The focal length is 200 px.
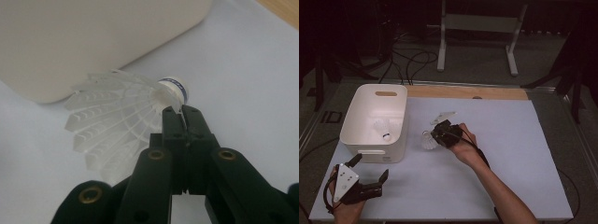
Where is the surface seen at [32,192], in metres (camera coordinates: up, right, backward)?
(-0.067, -0.097, -0.173)

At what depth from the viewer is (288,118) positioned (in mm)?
209

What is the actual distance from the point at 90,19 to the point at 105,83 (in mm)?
46

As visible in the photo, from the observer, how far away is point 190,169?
0.255 ft

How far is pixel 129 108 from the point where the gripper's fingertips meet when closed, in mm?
40

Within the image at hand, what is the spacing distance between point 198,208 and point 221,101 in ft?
0.362

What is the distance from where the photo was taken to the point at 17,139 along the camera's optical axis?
0.632 ft

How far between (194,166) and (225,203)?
0.066ft

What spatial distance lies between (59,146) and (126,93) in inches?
3.68

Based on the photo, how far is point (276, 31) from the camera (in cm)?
26.4

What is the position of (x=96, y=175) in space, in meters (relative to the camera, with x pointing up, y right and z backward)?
(-0.056, -0.046, -0.180)

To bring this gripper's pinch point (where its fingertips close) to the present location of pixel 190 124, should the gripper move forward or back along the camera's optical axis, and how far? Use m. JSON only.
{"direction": "back", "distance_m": 0.021}

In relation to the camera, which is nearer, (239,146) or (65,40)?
(65,40)

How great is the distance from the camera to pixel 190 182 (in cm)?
7.7

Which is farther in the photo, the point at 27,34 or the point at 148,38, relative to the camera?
the point at 148,38

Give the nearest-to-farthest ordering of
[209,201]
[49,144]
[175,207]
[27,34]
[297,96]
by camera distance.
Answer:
[209,201], [27,34], [175,207], [49,144], [297,96]

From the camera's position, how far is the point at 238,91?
221 millimetres

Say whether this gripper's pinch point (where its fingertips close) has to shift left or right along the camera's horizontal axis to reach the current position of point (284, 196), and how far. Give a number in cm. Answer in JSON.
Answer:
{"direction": "right", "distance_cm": 2.4}

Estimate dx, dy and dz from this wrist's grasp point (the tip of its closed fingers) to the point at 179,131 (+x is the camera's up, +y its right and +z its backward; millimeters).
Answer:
(-2, -1, 26)

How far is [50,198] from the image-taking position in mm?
172

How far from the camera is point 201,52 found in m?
0.243

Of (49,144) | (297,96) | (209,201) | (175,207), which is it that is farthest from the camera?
(297,96)

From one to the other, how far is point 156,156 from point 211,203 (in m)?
0.025

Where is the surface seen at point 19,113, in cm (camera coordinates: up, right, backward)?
(-0.1, -12.6, -20.4)

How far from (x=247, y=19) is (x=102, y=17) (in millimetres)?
217

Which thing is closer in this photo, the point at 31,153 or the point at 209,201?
the point at 209,201

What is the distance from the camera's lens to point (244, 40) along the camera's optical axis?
0.834 ft
